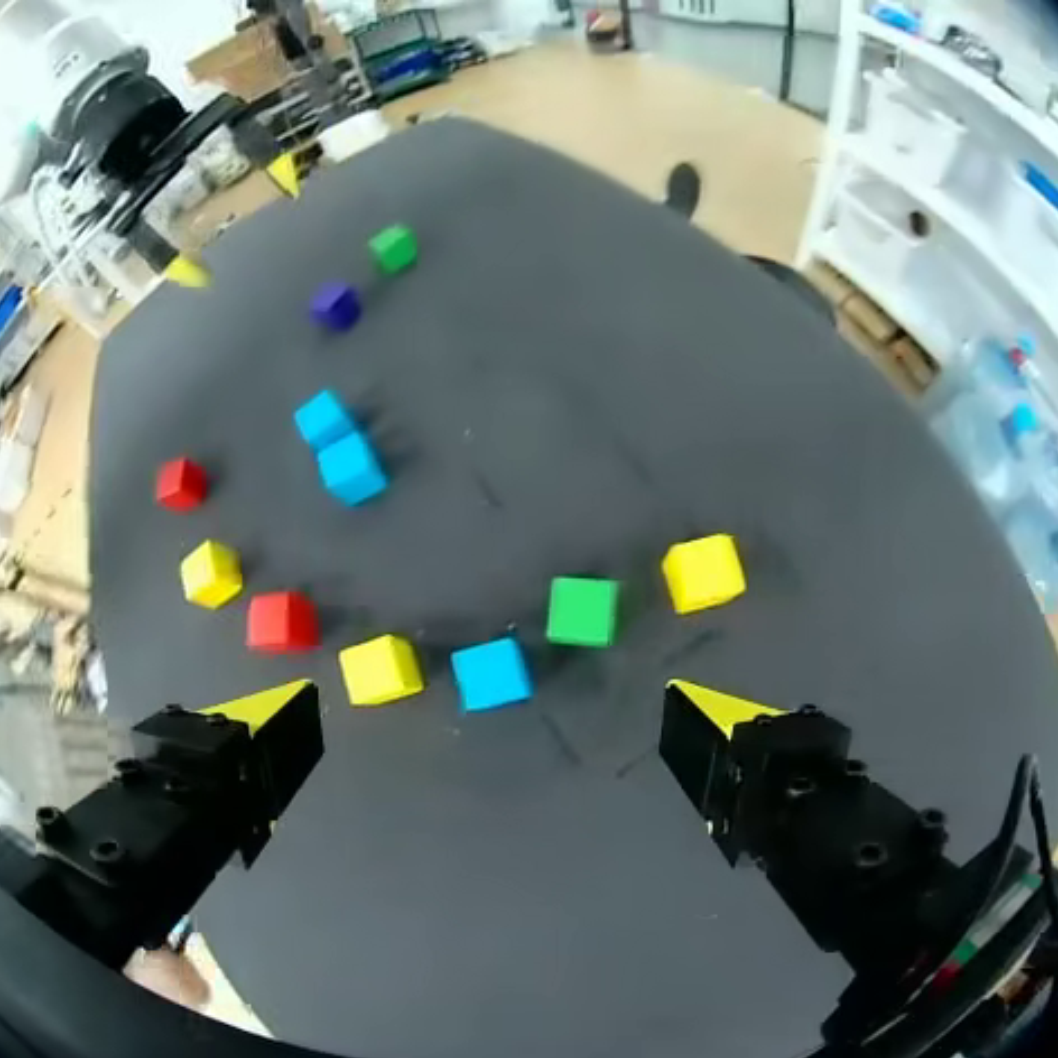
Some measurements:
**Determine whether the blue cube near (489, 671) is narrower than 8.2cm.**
yep

